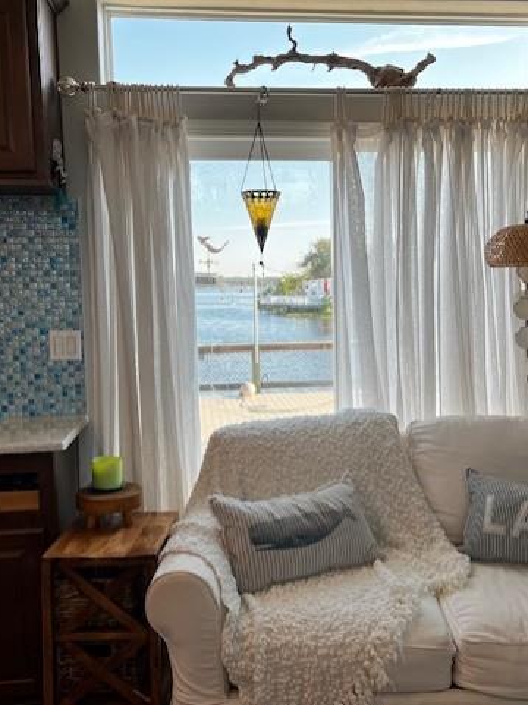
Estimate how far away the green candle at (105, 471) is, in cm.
224.2
